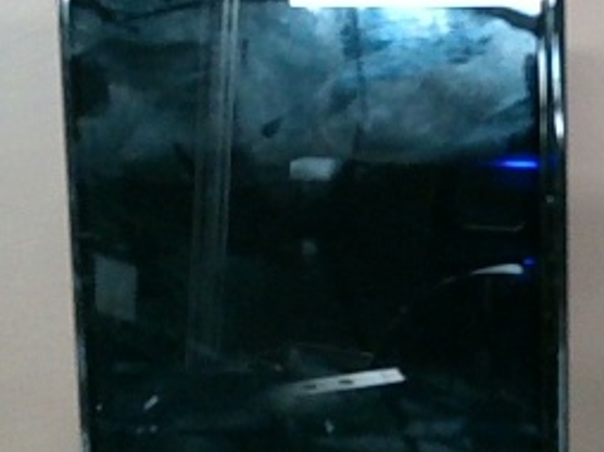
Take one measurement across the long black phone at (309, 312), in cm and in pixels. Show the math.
Actual size ≈ 7.1 cm
Edge pixels: (77, 316), (562, 308)
Size in the image = √((562 − 77)² + (316 − 308)²) = 485 px
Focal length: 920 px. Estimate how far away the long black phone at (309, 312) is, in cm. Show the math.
Distance = focal length × actual size / size in the image = 920 × 7.1 / 485 = 13.5 cm
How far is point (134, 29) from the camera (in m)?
0.13
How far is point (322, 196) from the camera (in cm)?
12.9
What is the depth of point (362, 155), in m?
0.13
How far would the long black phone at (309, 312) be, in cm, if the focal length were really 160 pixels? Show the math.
Distance = focal length × actual size / size in the image = 160 × 7.1 / 485 = 2.3 cm
